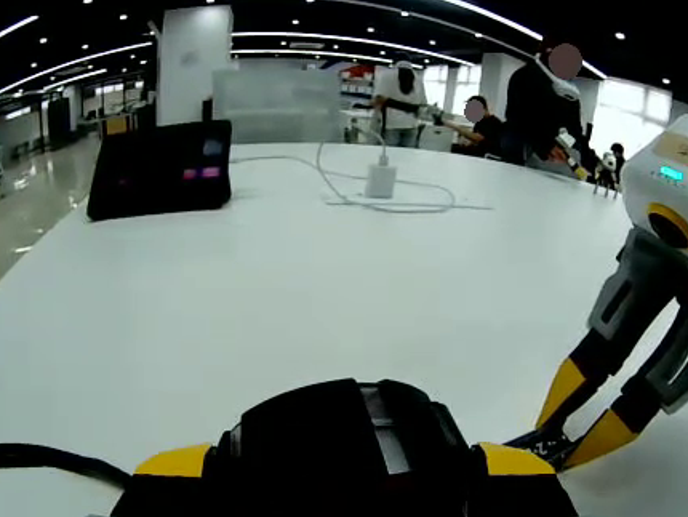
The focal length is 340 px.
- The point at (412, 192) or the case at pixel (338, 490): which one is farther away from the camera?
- the point at (412, 192)
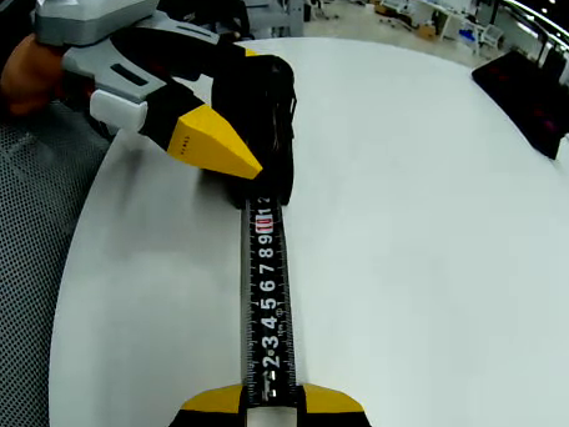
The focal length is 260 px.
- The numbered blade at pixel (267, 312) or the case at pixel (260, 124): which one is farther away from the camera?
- the case
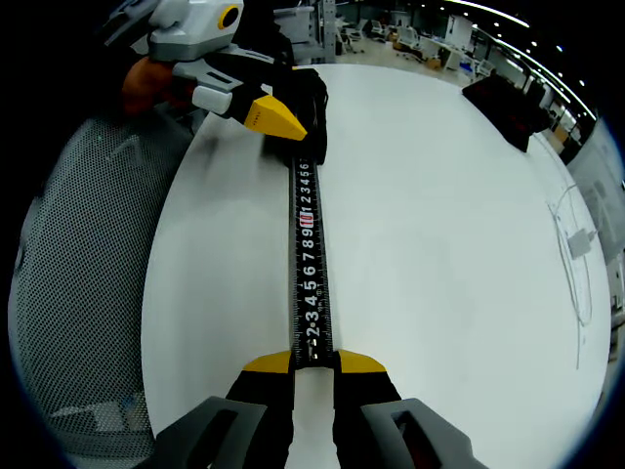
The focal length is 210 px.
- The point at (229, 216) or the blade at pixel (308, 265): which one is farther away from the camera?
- the point at (229, 216)
